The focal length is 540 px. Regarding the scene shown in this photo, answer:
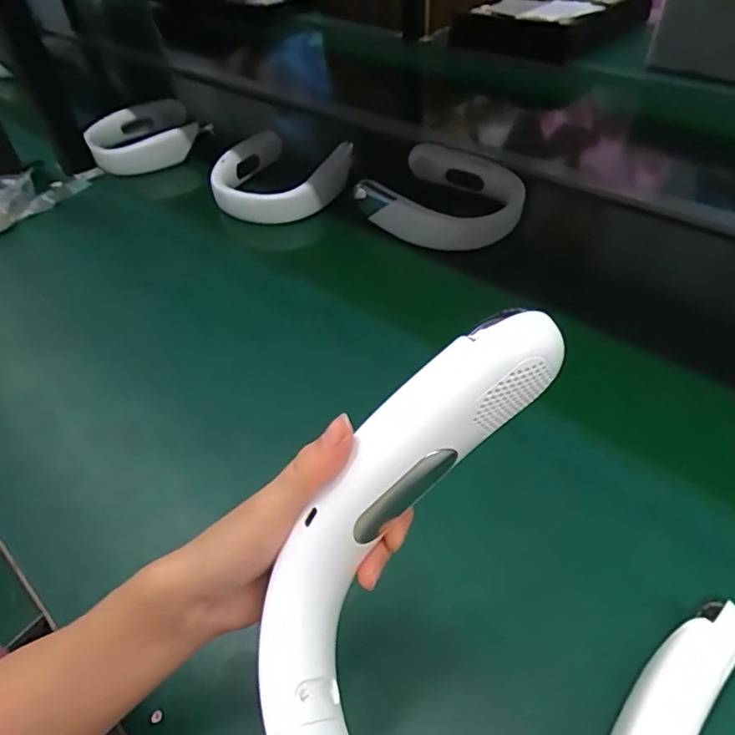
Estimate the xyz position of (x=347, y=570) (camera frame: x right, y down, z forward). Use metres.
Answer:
(-0.009, 0.092, 0.244)

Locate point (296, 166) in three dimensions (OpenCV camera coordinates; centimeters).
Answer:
(-11.7, -32.9, 88.1)

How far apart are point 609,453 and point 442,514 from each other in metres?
0.158

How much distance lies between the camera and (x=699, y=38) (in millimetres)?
1048

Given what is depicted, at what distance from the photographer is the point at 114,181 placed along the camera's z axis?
2.846 ft

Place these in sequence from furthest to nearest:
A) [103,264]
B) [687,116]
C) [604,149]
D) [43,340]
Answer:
[604,149] → [687,116] → [103,264] → [43,340]

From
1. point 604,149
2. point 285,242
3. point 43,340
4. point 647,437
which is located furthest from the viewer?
point 604,149

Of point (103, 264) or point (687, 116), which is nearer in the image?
point (103, 264)

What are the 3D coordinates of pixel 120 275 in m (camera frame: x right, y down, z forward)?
(-0.310, -0.116, 0.675)

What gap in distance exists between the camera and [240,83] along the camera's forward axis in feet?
3.889

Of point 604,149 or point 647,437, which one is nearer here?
point 647,437

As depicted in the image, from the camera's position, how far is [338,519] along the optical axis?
0.777ft

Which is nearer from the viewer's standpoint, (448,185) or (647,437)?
(647,437)

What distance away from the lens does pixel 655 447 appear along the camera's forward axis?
1.562ft

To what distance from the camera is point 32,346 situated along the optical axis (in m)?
0.608

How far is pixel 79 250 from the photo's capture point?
718 mm

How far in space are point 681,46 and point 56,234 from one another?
1.199 m

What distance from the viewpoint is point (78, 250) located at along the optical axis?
0.718 meters

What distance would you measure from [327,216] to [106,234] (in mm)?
307

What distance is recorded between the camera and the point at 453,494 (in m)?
0.491

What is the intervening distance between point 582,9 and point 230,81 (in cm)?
80.1

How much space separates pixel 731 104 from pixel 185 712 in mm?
1367

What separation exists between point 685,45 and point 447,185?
2.218 ft
